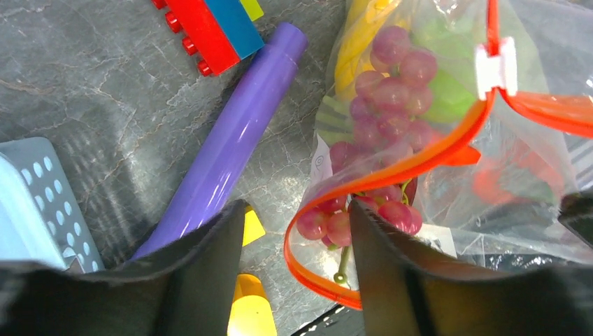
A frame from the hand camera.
1. how far is it the surface at (x=555, y=254) to the surface at (x=222, y=313)
Give it in inches. Digits only.
13.2
2. The surface at (x=294, y=99) — depth (inches)? Digits only.
9.6
3. How far off is the surface at (x=375, y=274) from whoever took this picture (inches)? Digits only.
3.9
4. The surface at (x=222, y=313) closer than the surface at (x=68, y=218)? True or false?
true
5. How far off is the surface at (x=391, y=209) from whoever took this picture (inches)? Digits only.
5.8
6. Depth of the surface at (x=103, y=71) from the viewer (inches)? Digits only.
7.6
7. is the surface at (x=555, y=254) further away than 5 inches from cam
True or false?
true
